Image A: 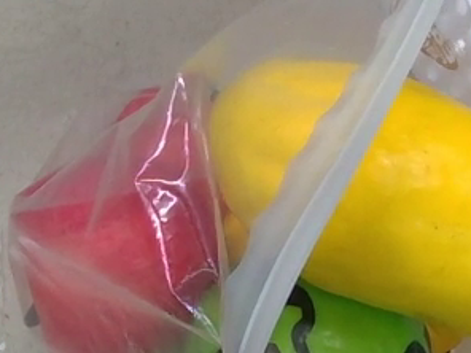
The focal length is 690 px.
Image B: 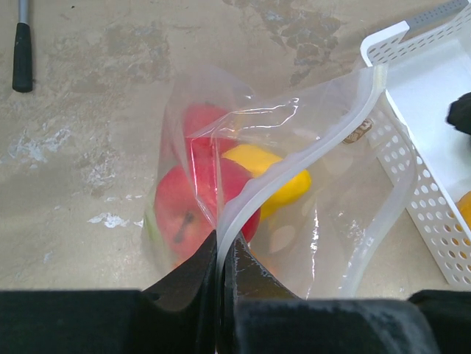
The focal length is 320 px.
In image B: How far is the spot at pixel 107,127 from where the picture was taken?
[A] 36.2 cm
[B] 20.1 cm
A
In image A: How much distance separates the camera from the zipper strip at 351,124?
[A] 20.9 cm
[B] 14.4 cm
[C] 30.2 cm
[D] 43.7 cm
B
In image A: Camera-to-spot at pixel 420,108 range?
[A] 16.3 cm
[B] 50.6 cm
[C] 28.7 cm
A
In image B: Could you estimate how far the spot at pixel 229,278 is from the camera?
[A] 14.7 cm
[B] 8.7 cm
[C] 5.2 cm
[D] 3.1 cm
B
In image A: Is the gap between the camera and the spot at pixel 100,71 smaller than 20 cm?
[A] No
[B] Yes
A
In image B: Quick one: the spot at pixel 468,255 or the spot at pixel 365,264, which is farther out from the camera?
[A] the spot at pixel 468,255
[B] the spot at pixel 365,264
B
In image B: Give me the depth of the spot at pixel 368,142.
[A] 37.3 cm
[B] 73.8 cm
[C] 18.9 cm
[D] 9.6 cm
A
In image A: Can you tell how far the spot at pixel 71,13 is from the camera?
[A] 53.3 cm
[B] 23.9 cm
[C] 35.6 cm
C
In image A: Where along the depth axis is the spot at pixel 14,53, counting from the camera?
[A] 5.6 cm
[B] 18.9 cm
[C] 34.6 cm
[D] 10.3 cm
C
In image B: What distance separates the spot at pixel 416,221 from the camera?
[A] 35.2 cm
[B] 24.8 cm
A
